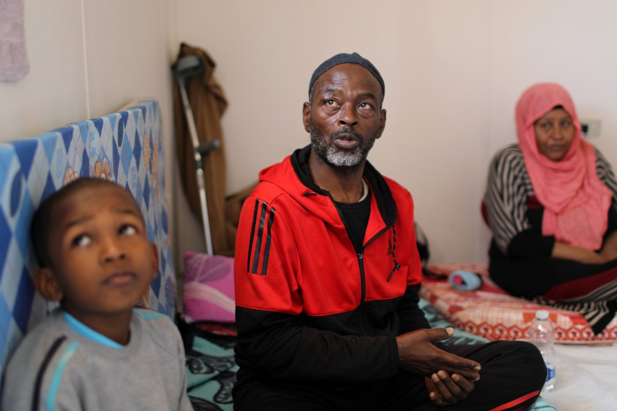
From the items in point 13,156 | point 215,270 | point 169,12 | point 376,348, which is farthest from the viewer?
point 169,12

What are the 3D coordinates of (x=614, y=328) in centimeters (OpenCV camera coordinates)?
(122, 49, 249)

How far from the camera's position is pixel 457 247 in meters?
3.71

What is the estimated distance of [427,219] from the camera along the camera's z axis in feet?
12.1

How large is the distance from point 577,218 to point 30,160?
271 cm

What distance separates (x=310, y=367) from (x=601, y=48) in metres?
2.93

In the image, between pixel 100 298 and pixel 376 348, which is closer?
pixel 100 298

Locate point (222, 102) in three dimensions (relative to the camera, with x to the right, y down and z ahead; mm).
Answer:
(-462, -555, 3401)

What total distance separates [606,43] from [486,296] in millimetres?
1700

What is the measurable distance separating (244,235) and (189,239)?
1964 mm

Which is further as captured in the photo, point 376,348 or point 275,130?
point 275,130

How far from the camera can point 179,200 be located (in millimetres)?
3447

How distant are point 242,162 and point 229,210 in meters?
0.34

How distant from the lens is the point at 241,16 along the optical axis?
134 inches

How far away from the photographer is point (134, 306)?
4.34 feet

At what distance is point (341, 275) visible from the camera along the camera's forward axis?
5.51ft

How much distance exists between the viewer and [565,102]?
3.10 metres

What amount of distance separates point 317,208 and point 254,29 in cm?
203

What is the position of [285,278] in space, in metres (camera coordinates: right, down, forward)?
(-0.06, 0.18, 1.60)

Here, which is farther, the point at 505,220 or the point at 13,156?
the point at 505,220

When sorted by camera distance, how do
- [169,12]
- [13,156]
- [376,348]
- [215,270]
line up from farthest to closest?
[169,12]
[215,270]
[376,348]
[13,156]

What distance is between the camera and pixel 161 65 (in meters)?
3.04

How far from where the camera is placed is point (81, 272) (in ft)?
3.25
